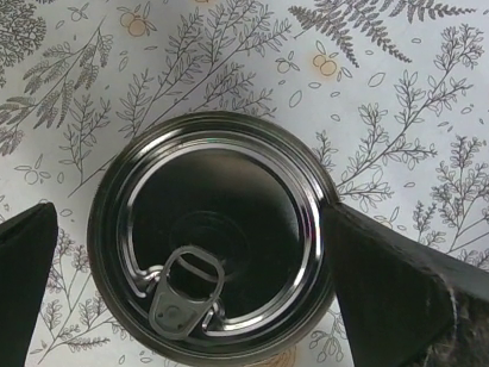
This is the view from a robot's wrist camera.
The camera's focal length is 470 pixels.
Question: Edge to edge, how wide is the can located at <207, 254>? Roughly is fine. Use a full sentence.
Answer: For the can located at <207, 254>, the width is 78mm.

